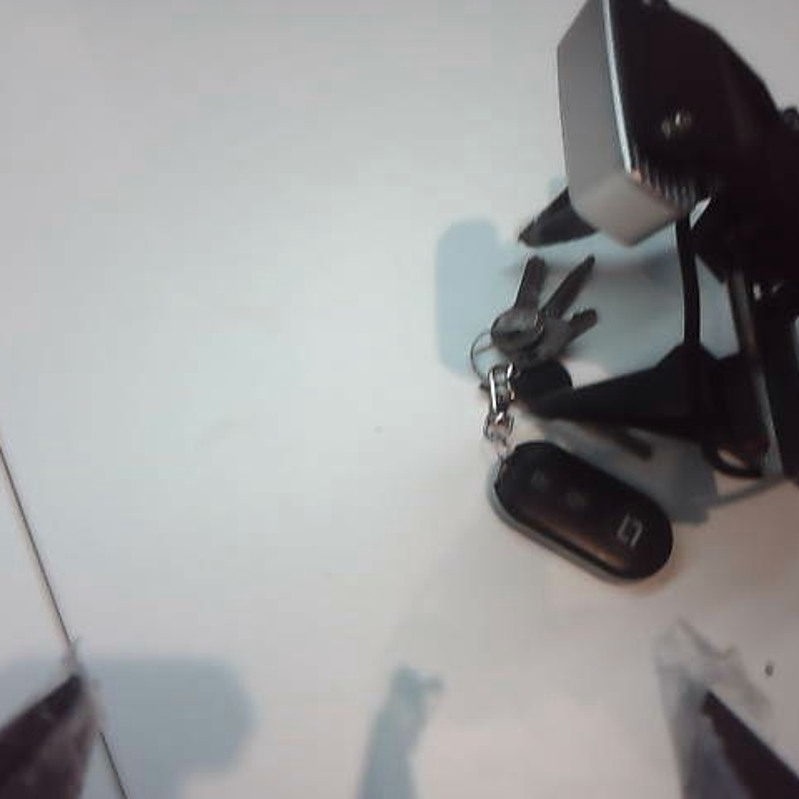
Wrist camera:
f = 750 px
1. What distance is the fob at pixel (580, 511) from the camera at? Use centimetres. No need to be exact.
27 centimetres
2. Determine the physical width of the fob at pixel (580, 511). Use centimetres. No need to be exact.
3 centimetres
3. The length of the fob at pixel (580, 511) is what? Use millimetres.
67 millimetres
